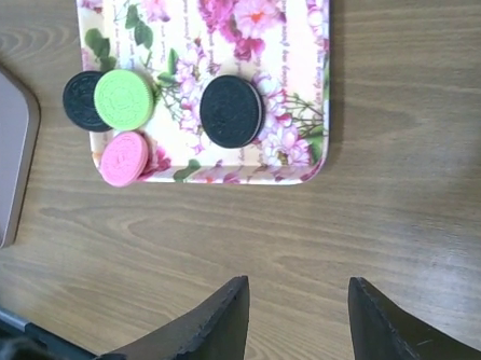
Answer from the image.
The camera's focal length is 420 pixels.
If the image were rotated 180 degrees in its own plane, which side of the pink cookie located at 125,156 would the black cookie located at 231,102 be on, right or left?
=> Left
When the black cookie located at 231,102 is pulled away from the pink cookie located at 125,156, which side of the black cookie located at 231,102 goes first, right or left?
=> Right
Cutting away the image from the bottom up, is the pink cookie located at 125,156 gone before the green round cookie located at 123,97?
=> Yes
